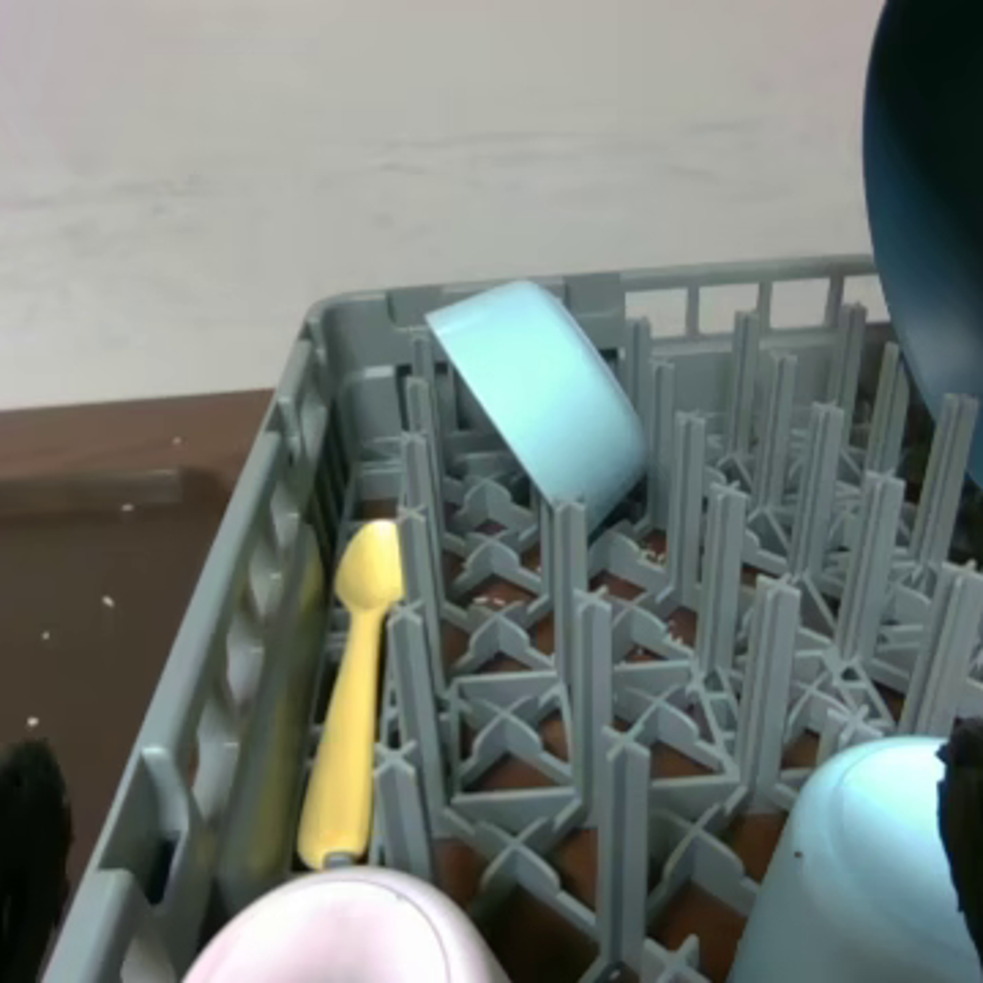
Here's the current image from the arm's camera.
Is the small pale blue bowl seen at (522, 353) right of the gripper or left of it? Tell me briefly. Right, I think.
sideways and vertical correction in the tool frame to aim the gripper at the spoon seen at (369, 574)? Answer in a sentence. Move the gripper 0.049 meters left and 0.114 meters down.
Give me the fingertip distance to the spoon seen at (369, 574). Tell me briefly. Around 0.276 meters, I'd say.
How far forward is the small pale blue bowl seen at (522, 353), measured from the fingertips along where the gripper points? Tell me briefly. Approx. 0.268 meters.
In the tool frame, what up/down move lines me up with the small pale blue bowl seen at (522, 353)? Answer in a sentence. The gripper should go 0.026 meters down.
